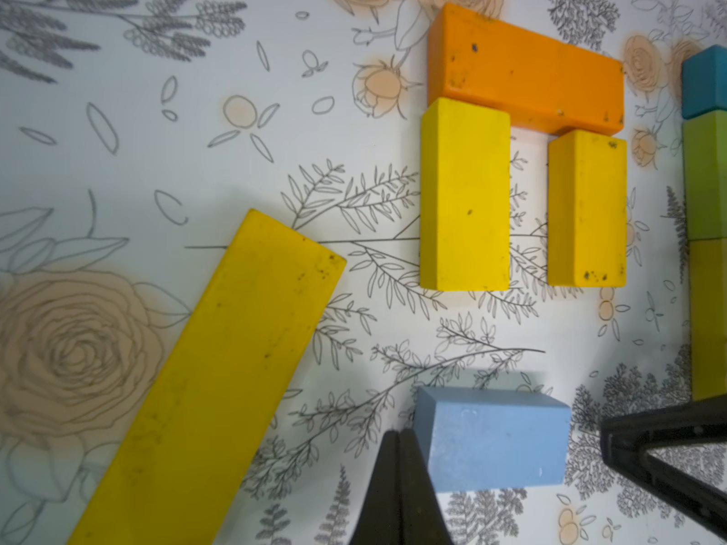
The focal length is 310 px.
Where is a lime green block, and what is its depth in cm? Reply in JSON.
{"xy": [718, 180], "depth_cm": 15.3}
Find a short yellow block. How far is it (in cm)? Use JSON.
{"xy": [585, 156], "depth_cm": 12.3}
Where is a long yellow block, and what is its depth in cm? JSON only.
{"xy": [167, 491], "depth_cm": 7.5}
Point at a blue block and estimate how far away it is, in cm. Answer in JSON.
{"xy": [491, 436], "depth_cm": 10.8}
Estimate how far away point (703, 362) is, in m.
0.162
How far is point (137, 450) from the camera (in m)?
0.074
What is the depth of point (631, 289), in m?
0.152
